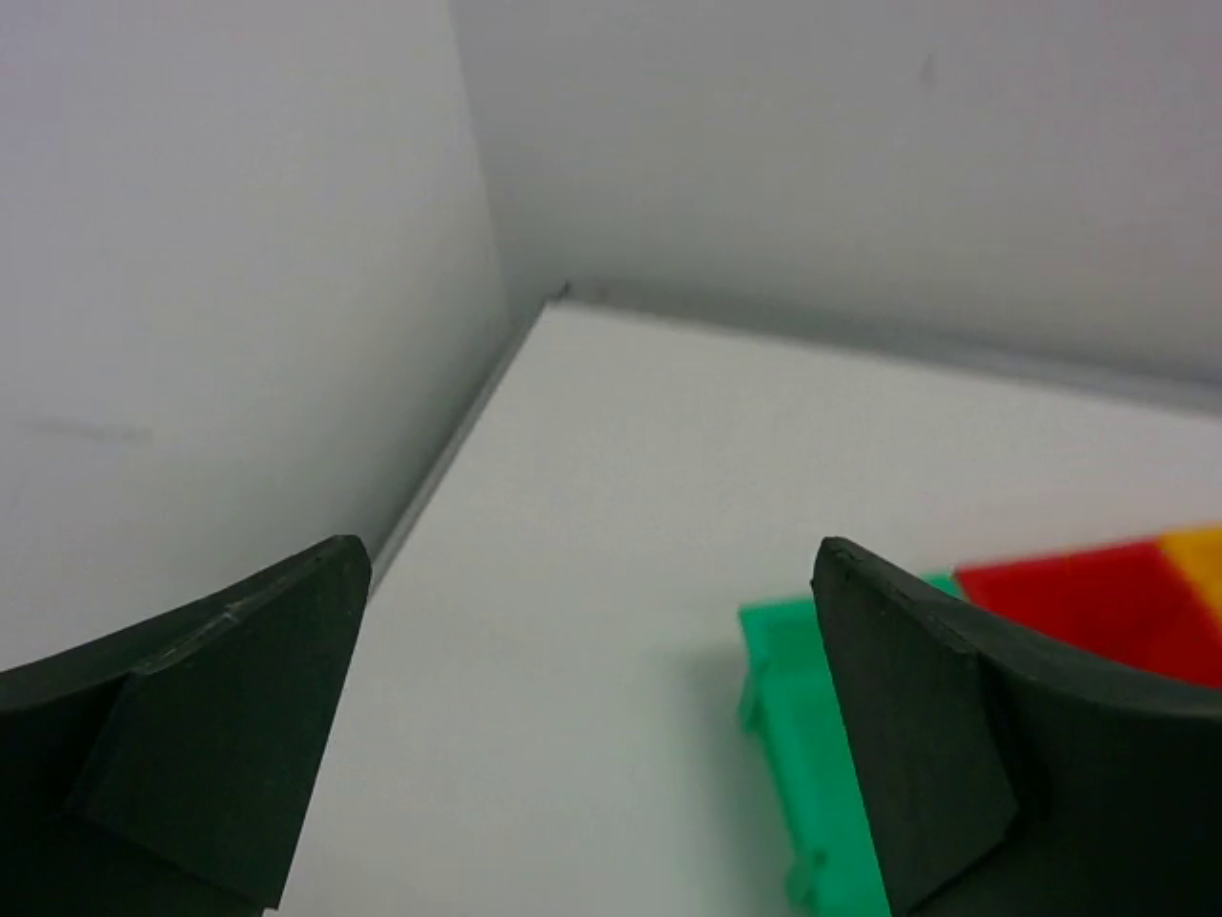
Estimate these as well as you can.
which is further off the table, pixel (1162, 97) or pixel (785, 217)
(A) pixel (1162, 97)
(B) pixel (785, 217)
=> A
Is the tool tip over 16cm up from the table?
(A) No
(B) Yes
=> B
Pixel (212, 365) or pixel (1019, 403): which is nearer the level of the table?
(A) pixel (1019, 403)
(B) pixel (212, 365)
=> A
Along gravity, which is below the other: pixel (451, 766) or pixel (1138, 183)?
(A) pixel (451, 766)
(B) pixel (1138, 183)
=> A
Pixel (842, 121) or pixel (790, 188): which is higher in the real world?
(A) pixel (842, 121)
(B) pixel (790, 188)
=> A
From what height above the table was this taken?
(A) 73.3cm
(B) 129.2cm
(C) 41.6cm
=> C
